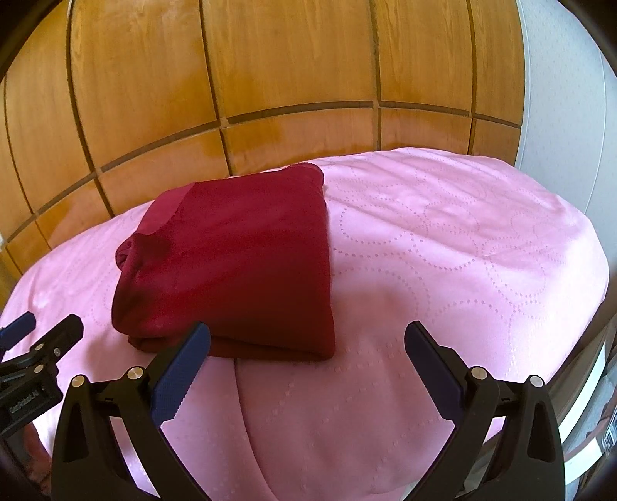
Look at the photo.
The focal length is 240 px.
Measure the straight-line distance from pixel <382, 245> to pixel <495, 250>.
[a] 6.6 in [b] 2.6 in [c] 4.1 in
[a] 6.6 in
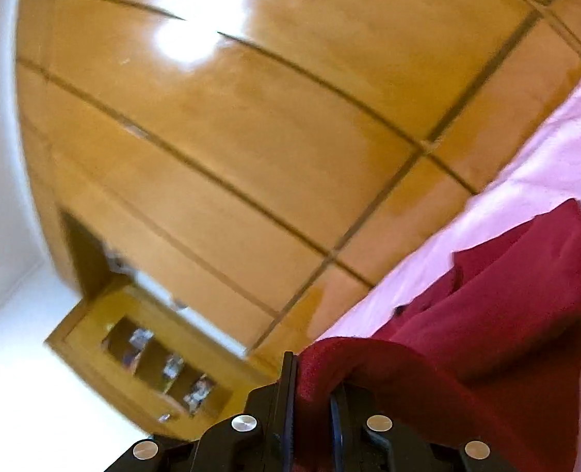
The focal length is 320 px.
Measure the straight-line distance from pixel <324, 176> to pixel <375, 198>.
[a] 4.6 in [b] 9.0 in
[a] 4.6 in
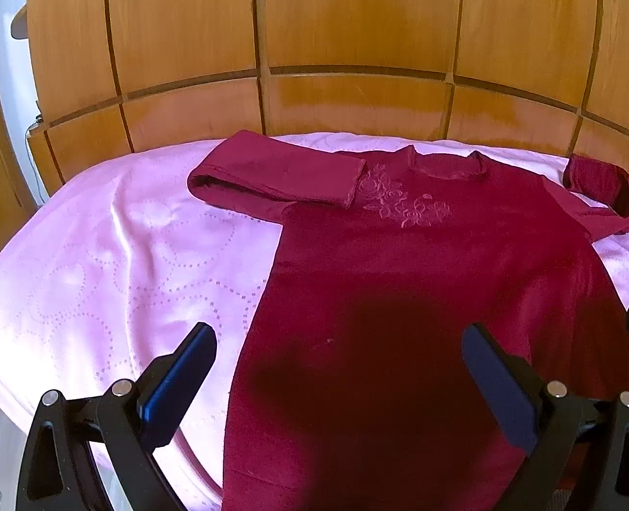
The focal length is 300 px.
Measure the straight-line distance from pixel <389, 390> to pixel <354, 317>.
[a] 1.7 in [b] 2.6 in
[b] 2.6 in
